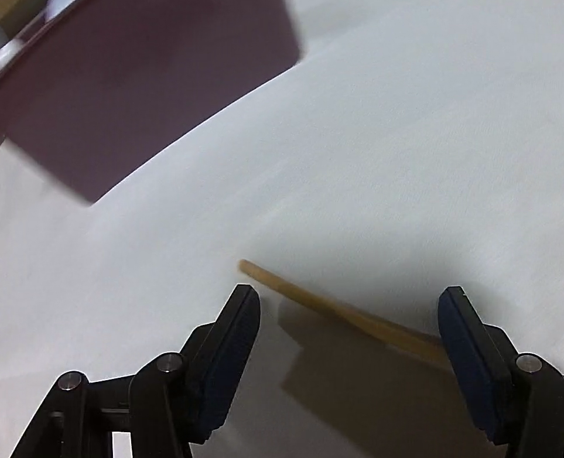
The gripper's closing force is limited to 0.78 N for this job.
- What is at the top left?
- It is a dark maroon, box-like object with straight sides.
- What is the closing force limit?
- 0.78 N
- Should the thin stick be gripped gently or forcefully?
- Gently
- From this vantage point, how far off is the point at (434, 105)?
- roughly 6.0 inches
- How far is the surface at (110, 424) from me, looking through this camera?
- roughly 2.9 inches
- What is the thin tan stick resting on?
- The thin tan stick is on a plain, pale whitish surface.
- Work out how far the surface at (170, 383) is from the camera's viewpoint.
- roughly 3.1 inches
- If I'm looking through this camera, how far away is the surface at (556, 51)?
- roughly 5.5 inches
